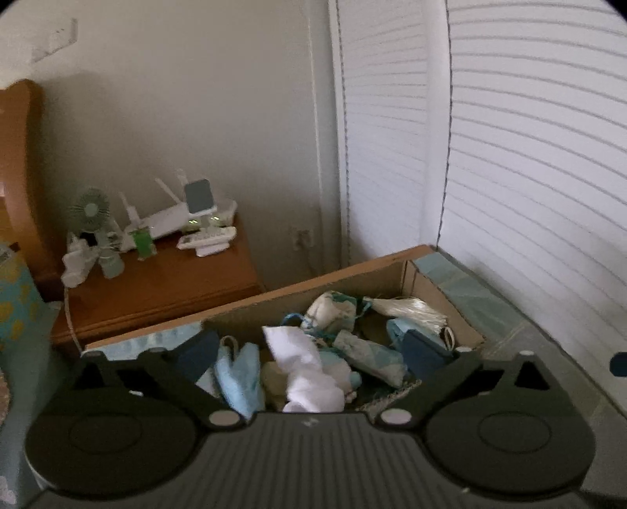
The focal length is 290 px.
Looking through the camera, the small green fan located at (92, 208) is about 502 mm away.
Looking through the camera, the white router located at (169, 219) is about 695 mm away.
Looking through the camera, the rolled patterned cloth located at (372, 356) is about 250 mm away.
Looking through the camera, the wooden nightstand located at (165, 286) is about 526 mm away.
Looking through the camera, the white tassel located at (412, 309) is about 289 mm away.
Looking through the camera, the crumpled white cloth located at (306, 372) is about 203 mm away.
Relative to the camera, the open cardboard box located at (243, 309) sits at a depth of 271 mm.
The z-distance from the camera to the pale blue cloth located at (239, 376) is 189 mm.
